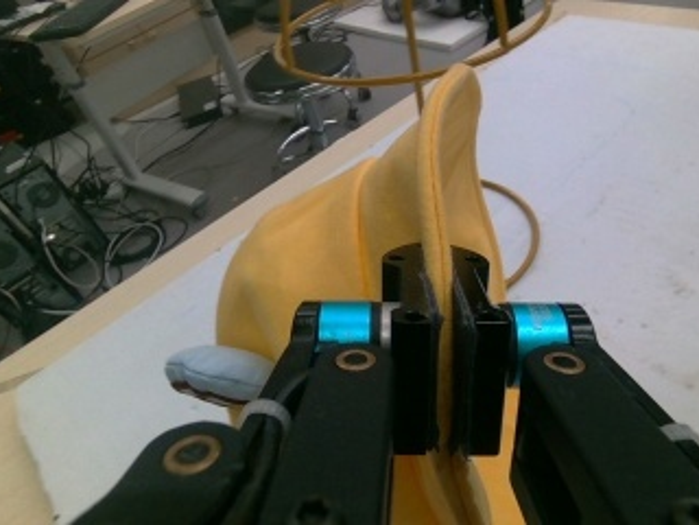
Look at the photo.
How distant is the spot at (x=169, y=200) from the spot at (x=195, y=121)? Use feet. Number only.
2
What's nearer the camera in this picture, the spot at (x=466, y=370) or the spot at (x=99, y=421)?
spot at (x=466, y=370)
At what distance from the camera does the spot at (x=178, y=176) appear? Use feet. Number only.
6
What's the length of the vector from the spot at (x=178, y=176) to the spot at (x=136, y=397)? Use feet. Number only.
5
